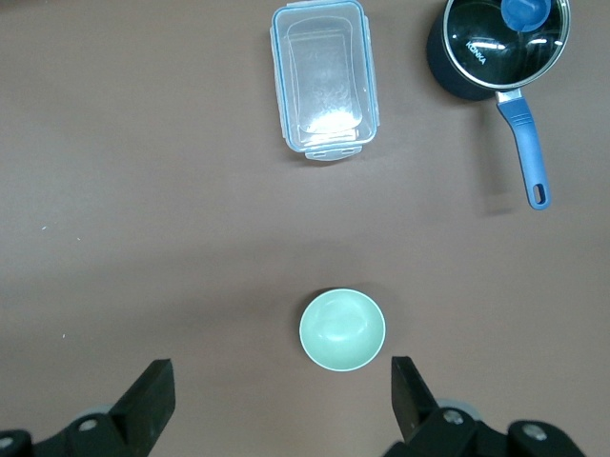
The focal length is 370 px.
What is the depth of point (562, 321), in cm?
62.1
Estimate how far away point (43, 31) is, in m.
0.571
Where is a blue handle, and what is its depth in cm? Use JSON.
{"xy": [522, 135], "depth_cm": 50.9}
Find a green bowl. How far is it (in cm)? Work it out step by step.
Pixel: (342, 329)
Edge pixels: (299, 330), (385, 330)
Span in the image = 385 - 299 = 86 px
True span: about 13.7 cm
Distance from the camera = focal length * true span / span in the image = 370 * 13.7 / 86 = 58.9 cm
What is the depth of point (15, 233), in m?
0.604
